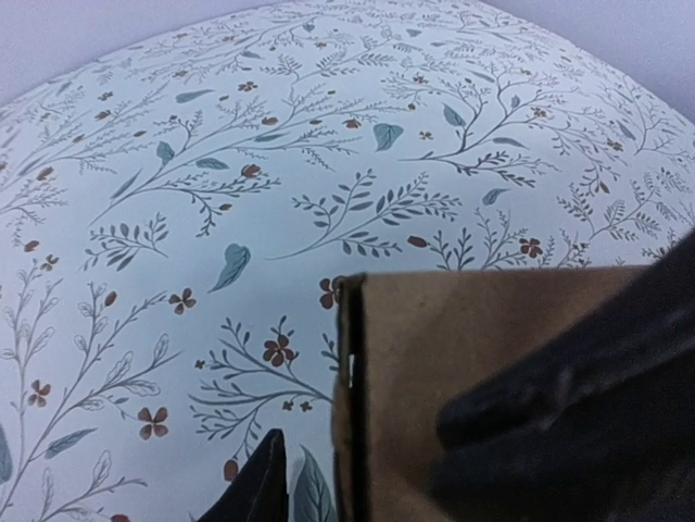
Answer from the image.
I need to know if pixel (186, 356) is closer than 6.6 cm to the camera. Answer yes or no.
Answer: No.
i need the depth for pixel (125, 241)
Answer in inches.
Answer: Somewhere near 6.7 in.
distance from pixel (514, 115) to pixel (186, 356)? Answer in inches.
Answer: My estimate is 11.0 in.
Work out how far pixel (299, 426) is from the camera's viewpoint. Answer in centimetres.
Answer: About 12.3 cm from the camera.
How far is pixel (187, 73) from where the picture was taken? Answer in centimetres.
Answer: 29.0 cm.
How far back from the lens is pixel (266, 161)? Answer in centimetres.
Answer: The camera is 21.0 cm from pixel (266, 161).
